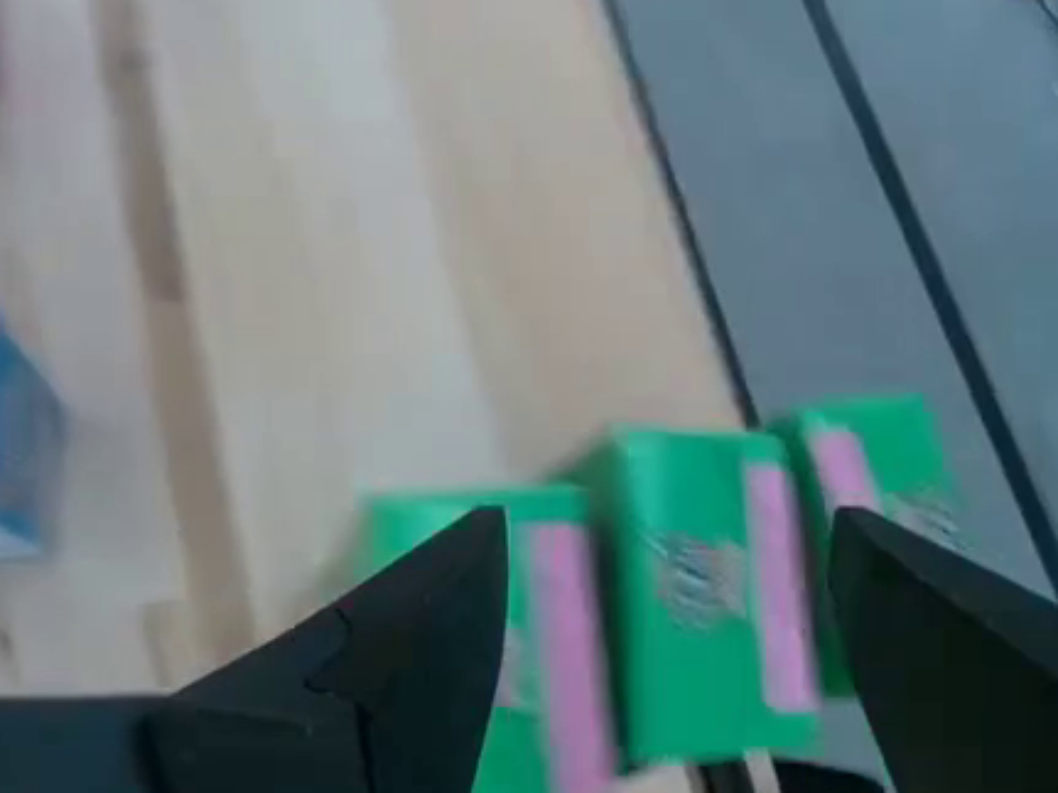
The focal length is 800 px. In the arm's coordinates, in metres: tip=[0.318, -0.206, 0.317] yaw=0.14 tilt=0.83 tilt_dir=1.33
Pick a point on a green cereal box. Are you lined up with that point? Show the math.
Green cereal box: at (865, 448)
Spot straight below the gripper: (549, 602)
Gap right in the image: about 0.080 m
Gap up in the image: about 0.042 m
Image right, in the arm's axes = (cos(yaw), sin(yaw)) = (cos(0.14), sin(0.14)) = (0.990, 0.140)
Image up, in the arm's axes = (-sin(yaw), cos(yaw)) = (-0.140, 0.990)
Move = gap right * image right + gap up * image up = 0.080 * (0.990, 0.140) + 0.042 * (-0.140, 0.990) = (0.073, 0.053) m
Target = tip + move = (0.318, -0.206) + (0.073, 0.053) = (0.391, -0.153) m
Distance to move = sqrt(0.073^2 + 0.053^2) = 0.090 m
Lined up (within 0.02 m)? 0.090 >= 0.02, so no
